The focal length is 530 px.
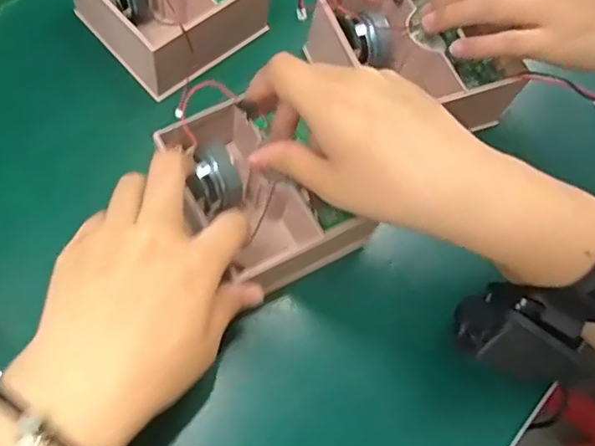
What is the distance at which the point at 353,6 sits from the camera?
36.4 centimetres

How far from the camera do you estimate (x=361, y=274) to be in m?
0.368

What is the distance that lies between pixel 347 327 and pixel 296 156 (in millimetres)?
141

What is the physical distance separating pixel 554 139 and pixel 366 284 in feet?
0.568

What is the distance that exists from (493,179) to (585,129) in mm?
180

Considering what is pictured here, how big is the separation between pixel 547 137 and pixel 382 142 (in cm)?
22.4

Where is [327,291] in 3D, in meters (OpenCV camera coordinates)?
(0.018, 0.047, 0.366)

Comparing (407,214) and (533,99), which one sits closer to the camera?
(407,214)

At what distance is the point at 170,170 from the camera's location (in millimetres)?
243

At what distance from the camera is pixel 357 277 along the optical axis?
1.206 feet

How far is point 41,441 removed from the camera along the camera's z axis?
0.168 meters

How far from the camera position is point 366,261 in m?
0.369

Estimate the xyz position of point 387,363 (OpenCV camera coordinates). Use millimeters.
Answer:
(56, 92, 356)

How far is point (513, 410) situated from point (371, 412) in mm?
80

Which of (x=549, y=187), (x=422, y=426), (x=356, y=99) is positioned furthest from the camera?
(x=422, y=426)

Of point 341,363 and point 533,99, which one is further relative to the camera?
point 533,99

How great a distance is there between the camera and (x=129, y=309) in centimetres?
20.7

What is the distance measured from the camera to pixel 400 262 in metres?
0.365

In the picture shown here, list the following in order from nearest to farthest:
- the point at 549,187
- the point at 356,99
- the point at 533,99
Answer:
the point at 356,99, the point at 549,187, the point at 533,99

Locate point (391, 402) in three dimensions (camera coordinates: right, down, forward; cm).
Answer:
(5.8, 11.6, 35.0)

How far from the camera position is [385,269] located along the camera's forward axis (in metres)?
0.367

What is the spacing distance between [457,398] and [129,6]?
0.327 meters

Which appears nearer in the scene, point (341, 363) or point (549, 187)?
point (549, 187)
